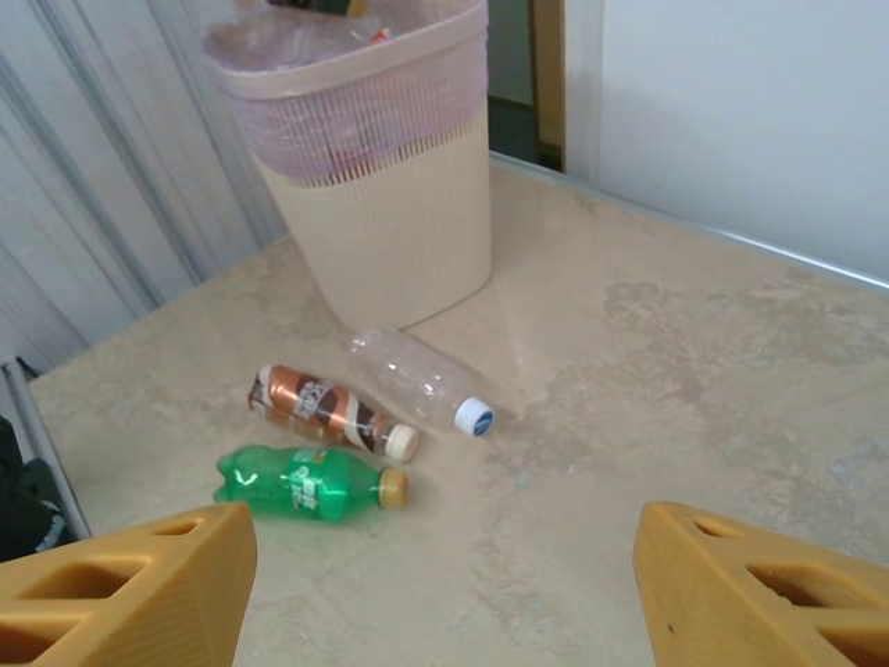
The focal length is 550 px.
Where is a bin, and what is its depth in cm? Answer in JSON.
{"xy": [368, 138], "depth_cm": 45.8}
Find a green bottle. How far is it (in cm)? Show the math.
Location: (322, 485)
Opposite edges: (225, 479), (408, 489)
Span in the image = √((408 - 225)² + (489 - 479)²) = 183 px
Physical span ≈ 15.5 cm
Depth = focal length × physical span / span in the image = 550 × 15.5 / 183 = 46.6 cm
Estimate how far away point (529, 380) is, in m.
0.546
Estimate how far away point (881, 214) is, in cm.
59.7
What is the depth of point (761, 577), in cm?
7.0
